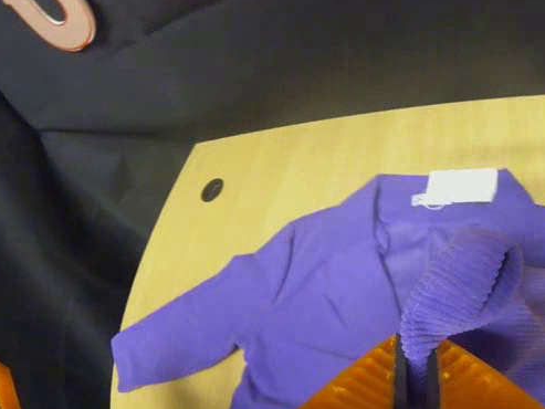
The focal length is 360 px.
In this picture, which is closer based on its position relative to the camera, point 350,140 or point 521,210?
point 521,210

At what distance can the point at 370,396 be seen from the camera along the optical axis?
93 millimetres

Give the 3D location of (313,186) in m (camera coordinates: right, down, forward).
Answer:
(0.062, -0.031, 0.540)

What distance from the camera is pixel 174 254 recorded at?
2.033ft

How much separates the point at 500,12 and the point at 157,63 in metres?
0.488

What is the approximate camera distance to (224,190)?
0.652 meters

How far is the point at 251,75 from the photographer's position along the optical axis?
20.08 inches

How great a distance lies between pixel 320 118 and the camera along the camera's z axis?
60.5cm

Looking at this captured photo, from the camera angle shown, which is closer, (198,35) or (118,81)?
(198,35)

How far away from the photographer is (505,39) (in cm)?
31.0

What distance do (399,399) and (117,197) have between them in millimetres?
957

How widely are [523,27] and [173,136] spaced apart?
0.691 meters

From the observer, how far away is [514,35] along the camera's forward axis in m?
0.299

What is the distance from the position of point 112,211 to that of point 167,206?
319mm

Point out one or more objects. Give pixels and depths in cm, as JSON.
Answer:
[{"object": "purple jacket", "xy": [347, 285], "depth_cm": 39.3}, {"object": "white neck label", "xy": [457, 186], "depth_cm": 39.2}]

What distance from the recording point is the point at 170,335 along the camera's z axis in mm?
511

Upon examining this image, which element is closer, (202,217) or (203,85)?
(203,85)

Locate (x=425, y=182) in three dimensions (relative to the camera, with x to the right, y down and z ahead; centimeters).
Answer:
(19.2, -3.1, 42.2)
